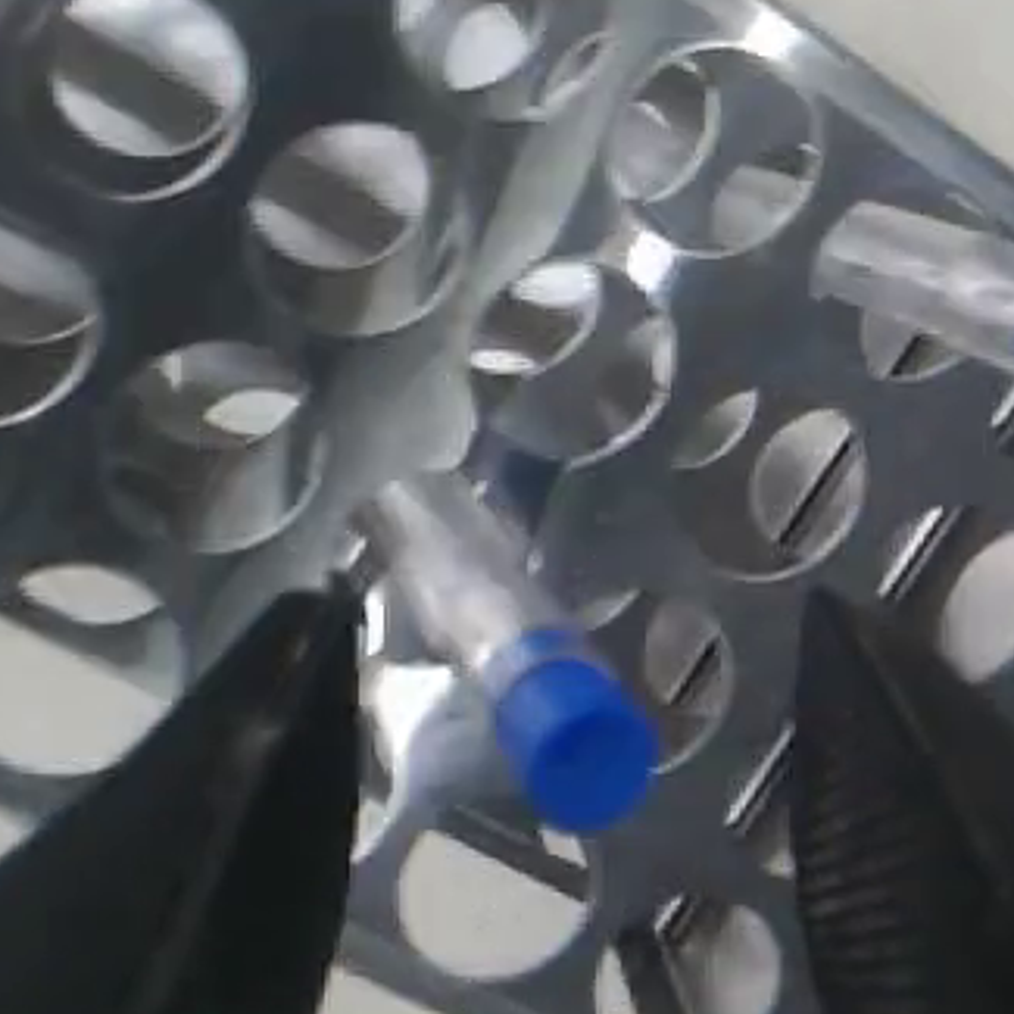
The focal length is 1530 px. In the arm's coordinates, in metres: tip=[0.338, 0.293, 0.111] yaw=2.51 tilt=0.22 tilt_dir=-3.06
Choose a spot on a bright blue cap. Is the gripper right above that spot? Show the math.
Bright blue cap: at (578, 744)
Going straight down, the gripper lands at: (530, 556)
Offset right in the image: about 0.001 m
Offset up in the image: about -0.008 m
Image right, in the arm's axes = (cos(yaw), sin(yaw)) = (cos(2.51), sin(2.51)) = (-0.807, 0.590)
Image up, in the arm's axes = (-sin(yaw), cos(yaw)) = (-0.590, -0.807)
Move = offset right * image right + offset up * image up = 0.001 * (-0.807, 0.590) + (-0.008) * (-0.590, -0.807) = (0.004, 0.007) m
New position = tip + move = (0.338, 0.293) + (0.004, 0.007) = (0.342, 0.300) m
Length of the move = sqrt(0.004^2 + 0.007^2) = 0.008 m
Lined up (within 0.02 m)? 0.008 < 0.02, so yes
